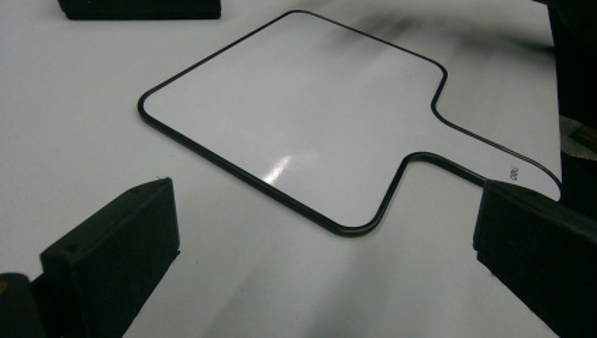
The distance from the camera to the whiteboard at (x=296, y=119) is 20.1 cm.
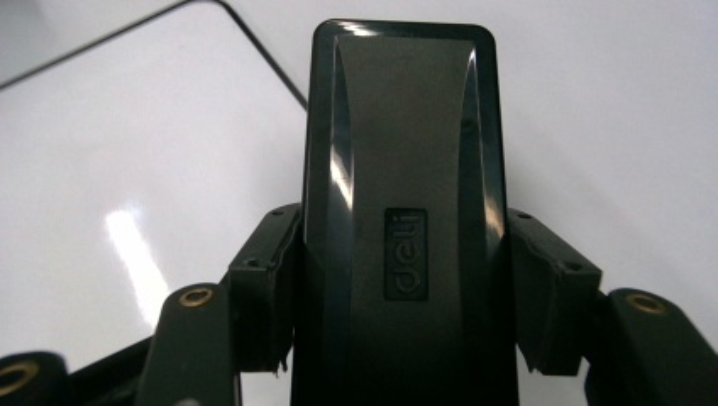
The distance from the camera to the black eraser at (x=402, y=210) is 7.5 cm.
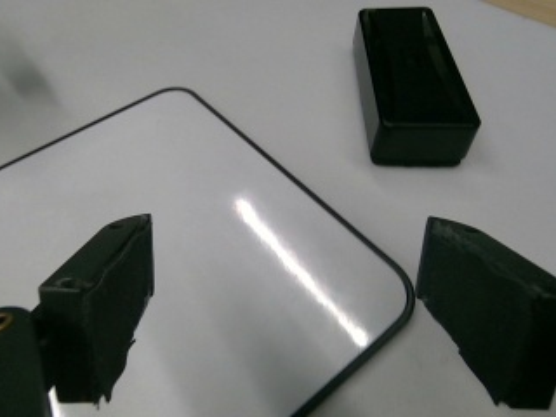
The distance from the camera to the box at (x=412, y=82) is 21.4 cm.
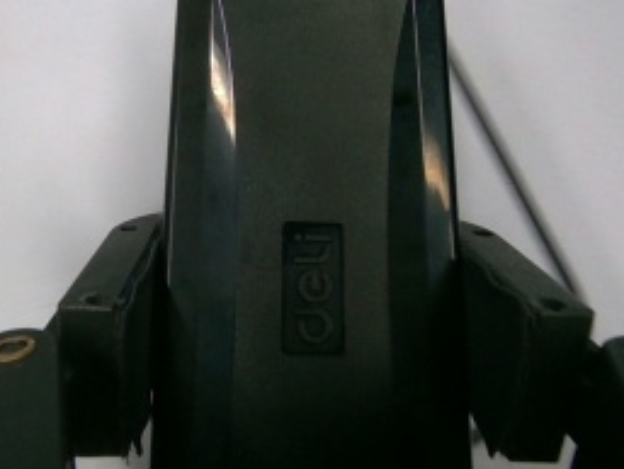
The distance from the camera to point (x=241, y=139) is 7.8 cm.
